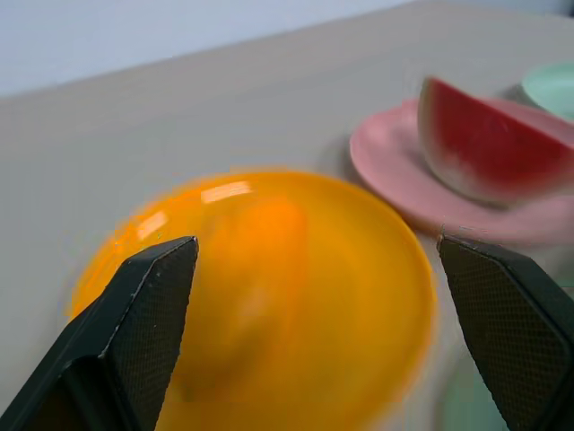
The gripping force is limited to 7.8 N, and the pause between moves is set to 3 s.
Input: What distance is the surface at (523, 371) from the camera at in millimeters?
Output: 66 mm
Input: Find the depth of the spot at pixel (251, 268). Report lengths in millimeters.
Output: 170 mm
Input: What's the camera's distance to the surface at (428, 384) in millimeters?
Output: 166 mm
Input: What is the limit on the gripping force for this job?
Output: The gripping force is limited to 7.8 N.
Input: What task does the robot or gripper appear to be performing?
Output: The gripper appears to be picking up or placing an orange item on a plate.
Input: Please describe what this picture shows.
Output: Two dark gripper fingers are open over a glossy yellow-orange dish holding a blurry orange item, with a red wedge resembling watermelon on a pink plate and parts of pale green items nearby on a grey surface.
Input: Depth order question: does the surface at (132, 247) come after the surface at (247, 274) going away from the camera? Answer yes or no.
Output: yes
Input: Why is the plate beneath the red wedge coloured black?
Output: It is not black; it is pink.
